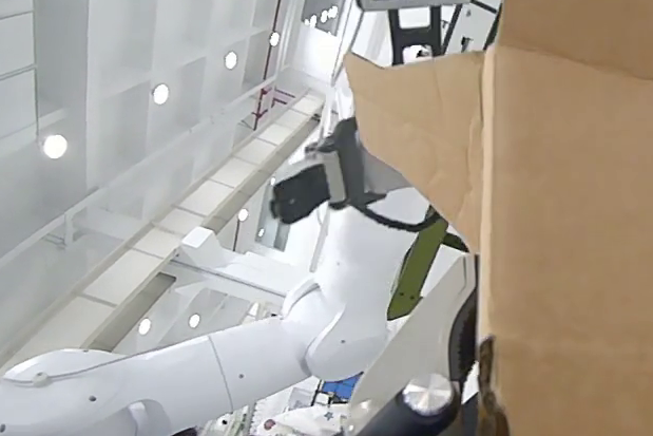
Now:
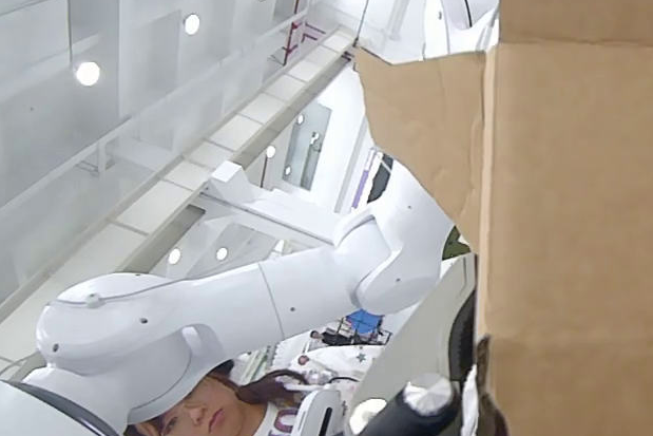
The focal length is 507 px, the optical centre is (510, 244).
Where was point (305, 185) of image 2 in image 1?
[279, 246]
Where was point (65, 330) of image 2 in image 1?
[11, 410]
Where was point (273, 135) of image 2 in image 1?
[245, 198]
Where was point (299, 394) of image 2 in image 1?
out of view
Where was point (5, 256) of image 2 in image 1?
out of view
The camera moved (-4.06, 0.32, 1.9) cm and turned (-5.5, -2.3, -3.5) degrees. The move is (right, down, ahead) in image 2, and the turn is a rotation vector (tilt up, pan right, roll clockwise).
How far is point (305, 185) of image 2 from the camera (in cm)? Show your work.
In image 1: (279, 246)
Lens distortion: small
Without the rotation = (279, 246) rotated by (5.5, 2.3, 3.5) degrees = (304, 184)
Shift in x = 304 - 305 = -1 px, too small to triangulate
Estimated depth ≈ 643.1 cm
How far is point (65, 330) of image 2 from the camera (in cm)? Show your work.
In image 1: (11, 410)
Lens distortion: too large to triangulate
Estimated depth ≈ 42.1 cm
